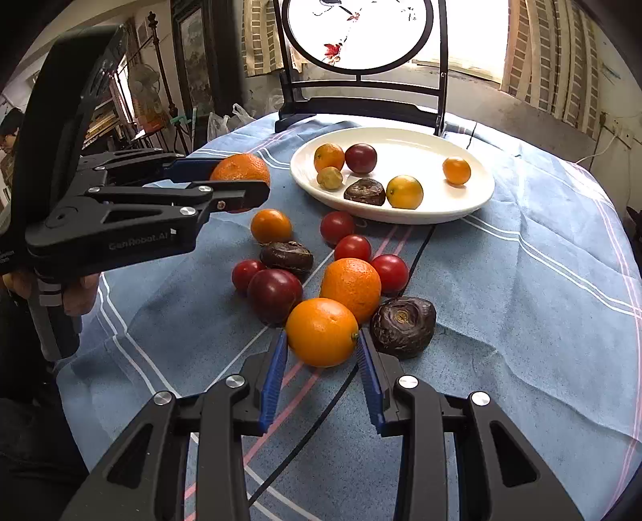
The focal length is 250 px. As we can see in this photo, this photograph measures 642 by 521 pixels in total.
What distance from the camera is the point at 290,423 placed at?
5.03 inches

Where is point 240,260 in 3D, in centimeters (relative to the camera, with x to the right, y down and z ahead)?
(-7.6, -1.2, 22.2)

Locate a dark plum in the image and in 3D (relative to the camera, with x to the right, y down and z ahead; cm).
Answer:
(275,295), at (-3.1, 1.5, 16.0)

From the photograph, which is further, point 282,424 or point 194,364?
point 194,364

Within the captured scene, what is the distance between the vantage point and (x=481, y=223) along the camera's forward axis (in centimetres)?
22.9

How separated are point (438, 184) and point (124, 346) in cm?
38.1

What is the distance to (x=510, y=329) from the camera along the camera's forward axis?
0.15m

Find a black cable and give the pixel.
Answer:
(419, 253)

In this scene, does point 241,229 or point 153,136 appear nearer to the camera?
point 241,229

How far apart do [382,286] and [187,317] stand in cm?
16.0

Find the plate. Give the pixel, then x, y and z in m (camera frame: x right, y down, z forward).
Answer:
[461, 209], at (0.122, -0.057, 0.188)

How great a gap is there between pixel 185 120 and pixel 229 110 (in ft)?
1.59

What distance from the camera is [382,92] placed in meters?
0.92

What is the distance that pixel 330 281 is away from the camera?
15.6 cm

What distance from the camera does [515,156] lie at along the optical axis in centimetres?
35.5

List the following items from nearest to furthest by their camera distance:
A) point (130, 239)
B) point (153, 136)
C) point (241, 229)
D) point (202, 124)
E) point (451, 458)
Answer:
point (130, 239) < point (451, 458) < point (241, 229) < point (202, 124) < point (153, 136)

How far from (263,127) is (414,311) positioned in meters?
0.55

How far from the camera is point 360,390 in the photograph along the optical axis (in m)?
0.14

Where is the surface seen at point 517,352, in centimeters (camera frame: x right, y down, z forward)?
(14.6, 6.0, 13.6)

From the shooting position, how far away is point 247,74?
2.924 ft
